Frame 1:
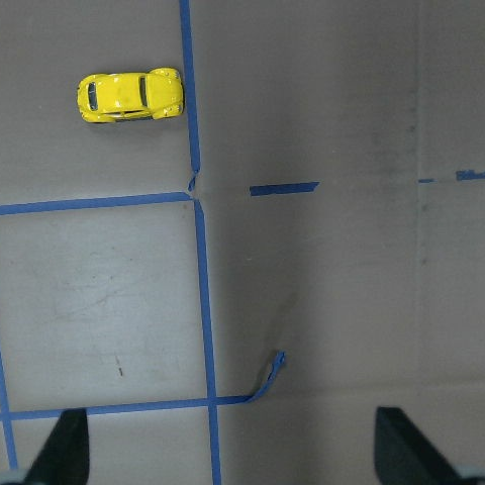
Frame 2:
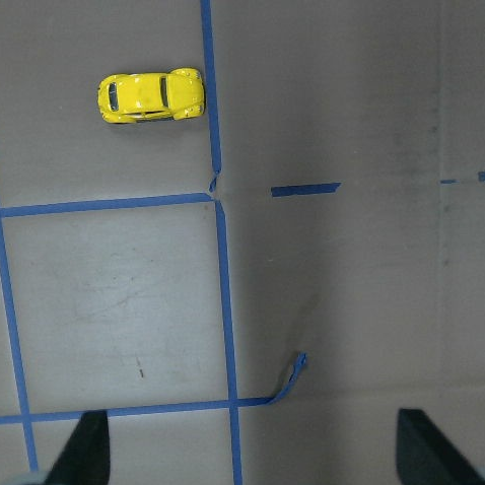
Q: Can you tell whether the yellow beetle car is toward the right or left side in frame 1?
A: Left.
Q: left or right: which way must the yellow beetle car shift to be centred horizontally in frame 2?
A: Right.
